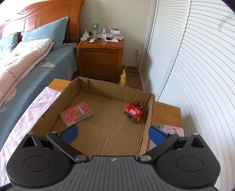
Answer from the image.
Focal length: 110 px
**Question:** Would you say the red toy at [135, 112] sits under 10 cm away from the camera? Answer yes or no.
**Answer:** No

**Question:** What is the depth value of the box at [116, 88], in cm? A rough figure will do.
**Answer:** 31 cm

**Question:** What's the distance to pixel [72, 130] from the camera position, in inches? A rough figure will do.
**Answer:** 4 in

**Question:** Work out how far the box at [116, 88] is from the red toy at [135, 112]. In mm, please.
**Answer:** 88 mm

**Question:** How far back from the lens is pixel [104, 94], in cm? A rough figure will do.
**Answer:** 34 cm

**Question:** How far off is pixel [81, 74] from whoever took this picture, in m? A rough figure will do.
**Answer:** 1.09 m

